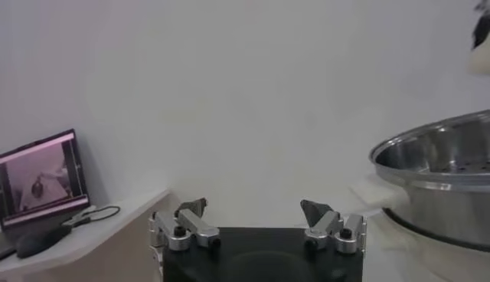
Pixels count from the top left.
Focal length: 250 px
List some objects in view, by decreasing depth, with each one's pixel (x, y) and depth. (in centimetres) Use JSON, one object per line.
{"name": "computer monitor", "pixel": [40, 179], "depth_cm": 77.1}
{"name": "black computer mouse", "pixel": [28, 245], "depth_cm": 46.7}
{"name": "metal steamer pot", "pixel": [442, 167], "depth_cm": 40.5}

